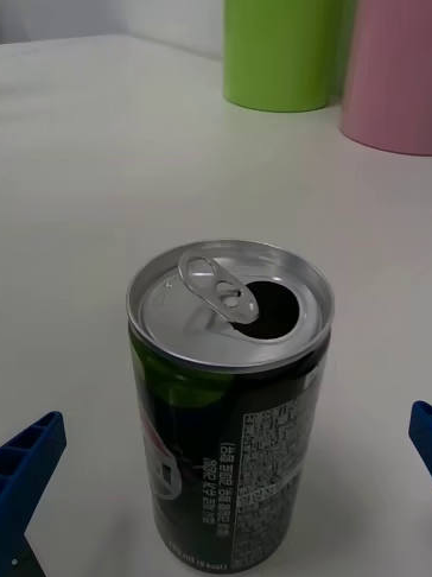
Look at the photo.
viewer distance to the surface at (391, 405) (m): 0.221
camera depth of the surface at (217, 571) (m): 0.158
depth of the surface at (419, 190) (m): 0.421
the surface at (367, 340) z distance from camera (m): 0.258
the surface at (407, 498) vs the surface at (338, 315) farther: surface at (338, 315)
